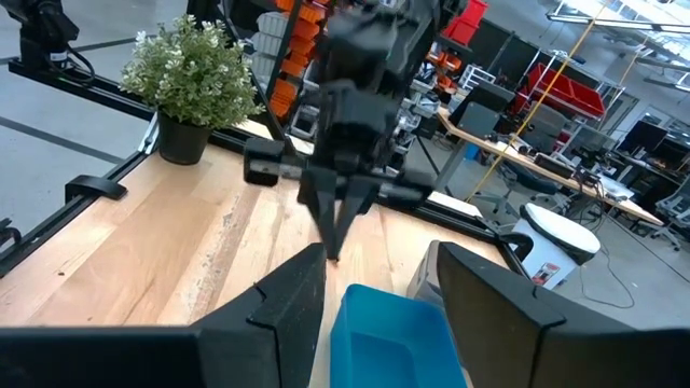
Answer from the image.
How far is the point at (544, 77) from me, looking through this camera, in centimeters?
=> 454.7
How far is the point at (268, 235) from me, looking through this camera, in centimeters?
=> 51.4
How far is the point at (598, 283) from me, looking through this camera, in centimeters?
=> 309.8
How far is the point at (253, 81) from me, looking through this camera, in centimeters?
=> 59.1
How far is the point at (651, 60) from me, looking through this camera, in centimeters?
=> 456.9
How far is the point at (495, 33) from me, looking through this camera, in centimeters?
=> 473.4
